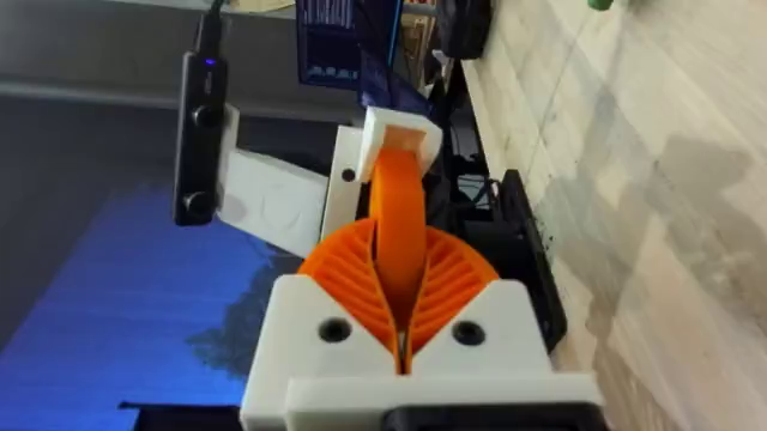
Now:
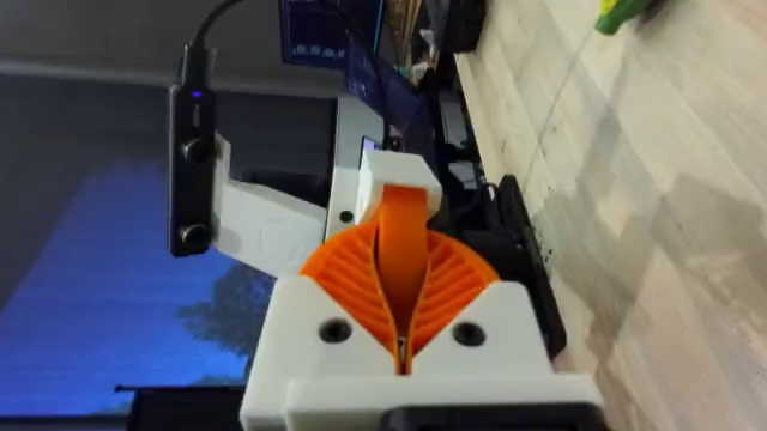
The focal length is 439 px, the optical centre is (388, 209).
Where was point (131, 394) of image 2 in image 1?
[135, 411]
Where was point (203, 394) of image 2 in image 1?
[208, 412]
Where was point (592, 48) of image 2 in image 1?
[588, 31]
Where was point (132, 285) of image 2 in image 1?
[145, 302]
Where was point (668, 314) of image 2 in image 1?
[664, 279]
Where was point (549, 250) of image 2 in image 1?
[550, 237]
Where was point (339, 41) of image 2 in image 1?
[354, 63]
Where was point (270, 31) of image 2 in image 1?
[289, 58]
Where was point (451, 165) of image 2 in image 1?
[459, 179]
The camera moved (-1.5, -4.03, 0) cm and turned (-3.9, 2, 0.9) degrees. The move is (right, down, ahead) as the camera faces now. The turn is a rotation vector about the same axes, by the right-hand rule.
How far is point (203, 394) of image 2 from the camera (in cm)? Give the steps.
In image 1: (208, 412)
Lens distortion: small
Without the rotation = (208, 412) rotated by (3.9, -2, -0.9) degrees = (198, 382)
Disparity in y = 382 − 394 = -12 px
Pixels from centre = 382 − 209 = 173 px
Depth = (focal length × move down − pixels from centre × move ahead) ÷ disparity = (439 × (-4.03) − 173 × 0) ÷ (-12) = (-1769.17 − 0) ÷ (-12) = -1769.17 ÷ (-12) = 147.4 cm
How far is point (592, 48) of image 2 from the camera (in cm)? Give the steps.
In image 1: (588, 31)
Lens distortion: small
Without the rotation = (588, 31) rotated by (3.9, -2, -0.9) degrees = (572, -5)
Disparity in y = -5 − 48 = -53 px
Pixels from centre = -5 − 209 = -214 px
Depth = (focal length × move down − pixels from centre × move ahead) ÷ disparity = (439 × (-4.03) − (-214) × 0) ÷ (-53) = (-1769.17 − 0) ÷ (-53) = -1769.17 ÷ (-53) = 33.4 cm
